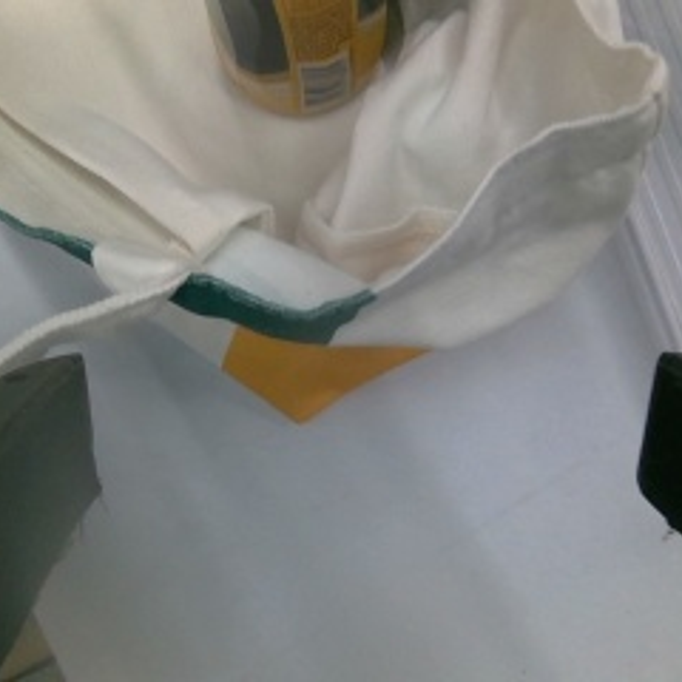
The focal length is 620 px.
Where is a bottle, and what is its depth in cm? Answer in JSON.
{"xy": [299, 46], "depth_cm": 18.1}
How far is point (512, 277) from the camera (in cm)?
17.3
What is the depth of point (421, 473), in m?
0.233
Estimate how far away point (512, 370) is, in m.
0.231
